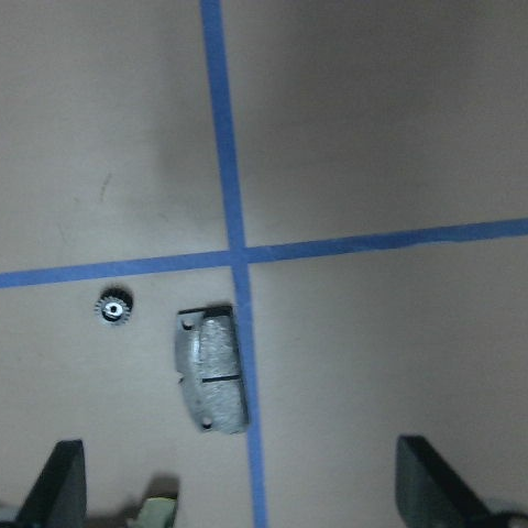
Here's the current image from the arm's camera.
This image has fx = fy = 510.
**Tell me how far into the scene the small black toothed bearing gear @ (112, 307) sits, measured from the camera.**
12.2 inches

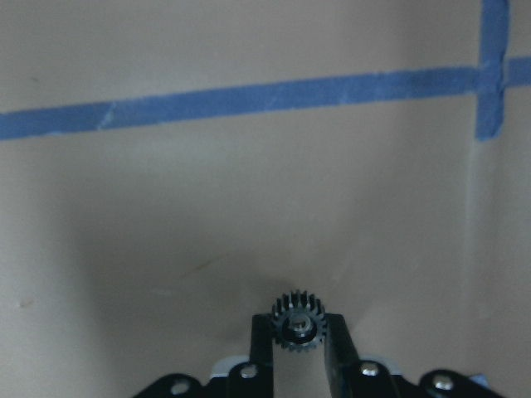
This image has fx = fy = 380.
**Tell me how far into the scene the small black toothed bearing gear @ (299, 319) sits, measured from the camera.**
5.7 inches

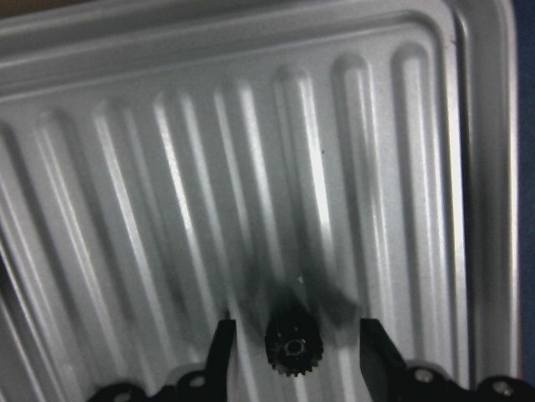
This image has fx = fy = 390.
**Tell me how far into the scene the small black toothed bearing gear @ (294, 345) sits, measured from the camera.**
5.9 inches

